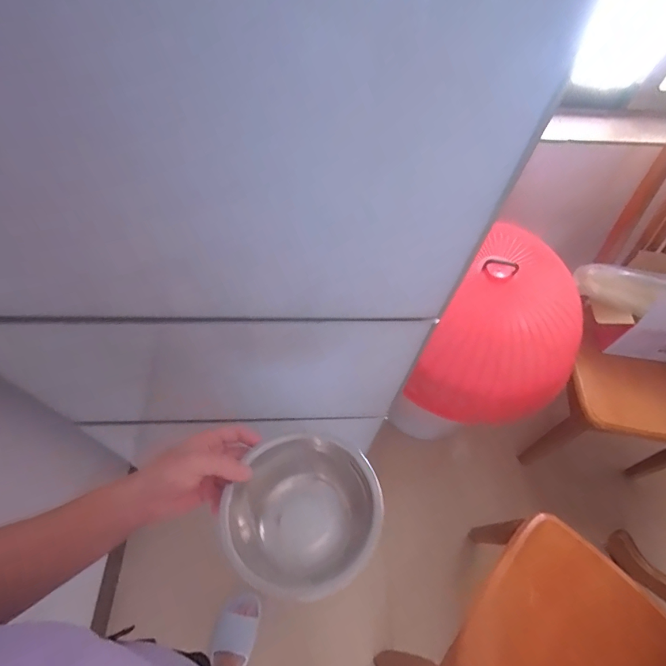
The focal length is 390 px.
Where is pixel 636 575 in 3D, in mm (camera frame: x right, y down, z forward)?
(780, 625, 995)

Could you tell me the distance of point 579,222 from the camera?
105.0 centimetres

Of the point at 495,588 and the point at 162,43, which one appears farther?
the point at 495,588

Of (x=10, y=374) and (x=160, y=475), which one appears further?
(x=10, y=374)

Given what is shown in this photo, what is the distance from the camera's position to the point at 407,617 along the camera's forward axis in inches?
41.56

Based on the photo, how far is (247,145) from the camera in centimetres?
66.9

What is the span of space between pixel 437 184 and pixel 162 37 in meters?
1.013

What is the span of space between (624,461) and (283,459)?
1.385m

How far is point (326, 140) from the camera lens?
82.5cm

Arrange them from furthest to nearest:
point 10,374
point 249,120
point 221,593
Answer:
point 221,593 > point 249,120 > point 10,374

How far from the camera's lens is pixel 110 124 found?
0.915 ft

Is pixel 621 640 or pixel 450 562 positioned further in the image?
pixel 450 562

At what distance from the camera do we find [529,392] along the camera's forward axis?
82.9 cm

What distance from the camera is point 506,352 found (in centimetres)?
79.7

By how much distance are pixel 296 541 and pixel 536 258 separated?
0.781m

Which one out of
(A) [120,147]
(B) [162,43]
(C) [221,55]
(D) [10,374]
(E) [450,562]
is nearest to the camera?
(A) [120,147]

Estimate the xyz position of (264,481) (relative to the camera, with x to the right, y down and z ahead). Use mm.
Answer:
(-70, 152, 397)

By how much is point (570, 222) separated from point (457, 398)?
624 millimetres

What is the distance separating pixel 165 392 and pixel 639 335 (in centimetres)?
112.9

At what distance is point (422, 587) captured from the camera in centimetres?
109.5

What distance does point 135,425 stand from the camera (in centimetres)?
68.7

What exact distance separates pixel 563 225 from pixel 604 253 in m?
0.129

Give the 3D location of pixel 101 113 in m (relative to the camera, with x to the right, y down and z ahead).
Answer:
(-0.155, -0.147, 0.260)
